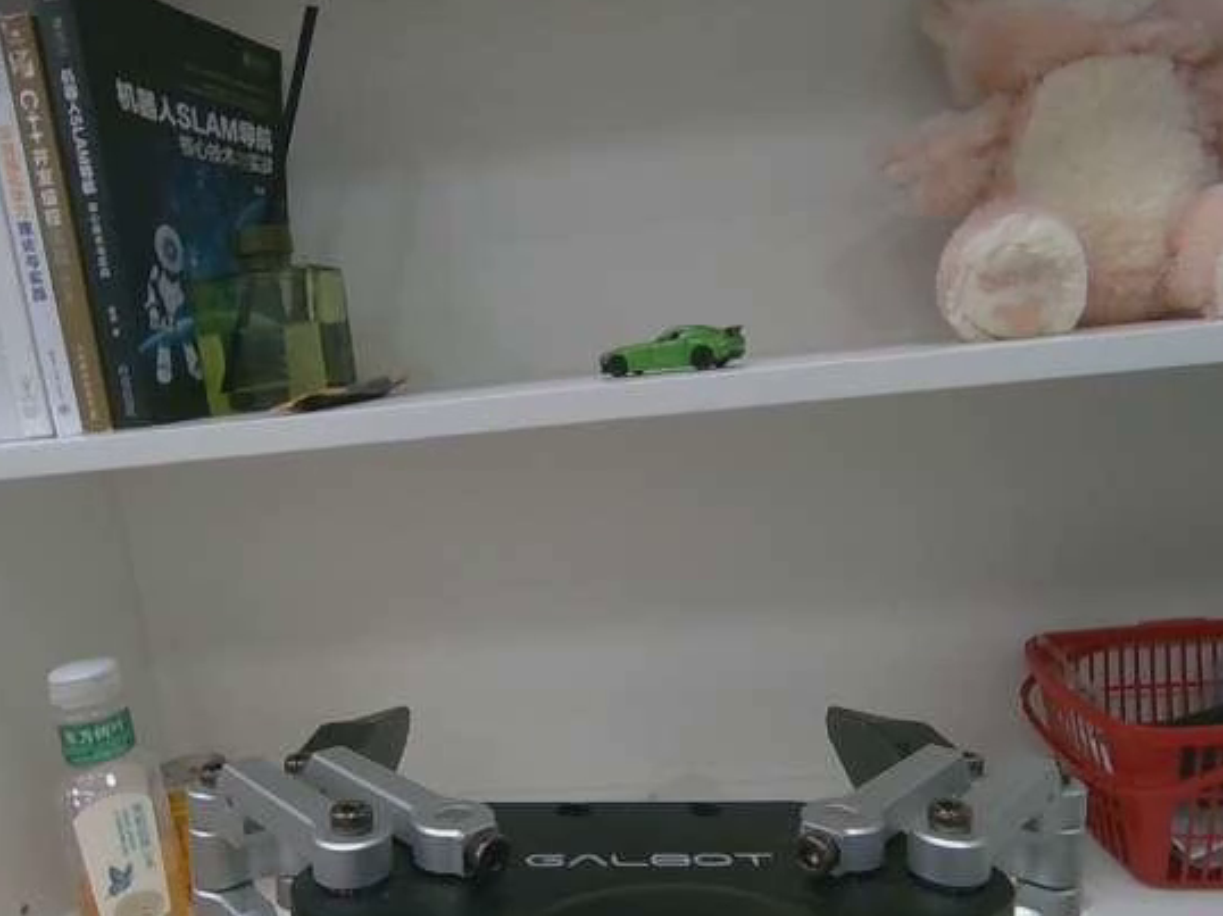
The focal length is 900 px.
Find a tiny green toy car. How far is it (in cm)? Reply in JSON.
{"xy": [671, 353], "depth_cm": 48.9}
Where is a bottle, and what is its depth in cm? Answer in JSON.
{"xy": [117, 851], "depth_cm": 54.5}
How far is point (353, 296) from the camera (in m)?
0.69
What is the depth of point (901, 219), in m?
0.64
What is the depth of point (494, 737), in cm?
75.4
